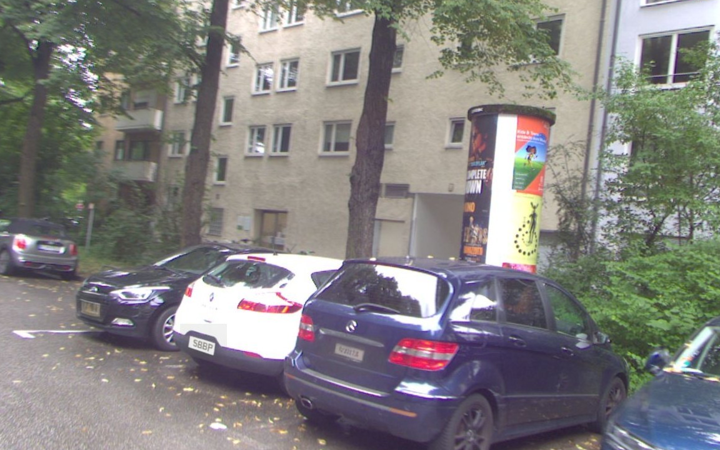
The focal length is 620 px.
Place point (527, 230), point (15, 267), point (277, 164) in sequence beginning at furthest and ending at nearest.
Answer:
point (277, 164), point (15, 267), point (527, 230)

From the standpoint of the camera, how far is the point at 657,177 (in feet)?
30.1

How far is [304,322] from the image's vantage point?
519 centimetres

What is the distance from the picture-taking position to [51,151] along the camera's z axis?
36165 millimetres

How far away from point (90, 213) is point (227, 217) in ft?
19.9

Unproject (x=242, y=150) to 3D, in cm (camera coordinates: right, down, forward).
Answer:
(-541, -333, 2925)

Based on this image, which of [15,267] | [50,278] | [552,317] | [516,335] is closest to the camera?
[516,335]

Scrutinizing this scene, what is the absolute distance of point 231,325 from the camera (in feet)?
20.5

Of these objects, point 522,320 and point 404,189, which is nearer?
point 522,320

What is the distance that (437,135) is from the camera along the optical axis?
2155 cm

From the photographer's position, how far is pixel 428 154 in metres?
21.8

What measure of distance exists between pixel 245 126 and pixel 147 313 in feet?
73.0

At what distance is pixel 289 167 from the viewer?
26.9m

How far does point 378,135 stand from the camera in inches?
483

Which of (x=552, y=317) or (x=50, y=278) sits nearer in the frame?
(x=552, y=317)

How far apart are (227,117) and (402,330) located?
28.3 meters

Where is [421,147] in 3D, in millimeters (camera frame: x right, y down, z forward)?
(2209, -2631, 21977)

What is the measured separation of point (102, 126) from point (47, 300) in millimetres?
24251

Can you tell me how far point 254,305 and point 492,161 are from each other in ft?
18.0

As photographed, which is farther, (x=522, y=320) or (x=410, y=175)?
(x=410, y=175)

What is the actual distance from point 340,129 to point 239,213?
6797 mm

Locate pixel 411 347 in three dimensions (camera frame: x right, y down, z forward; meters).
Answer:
(0.38, 0.85, 4.41)

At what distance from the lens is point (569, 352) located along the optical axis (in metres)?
5.52
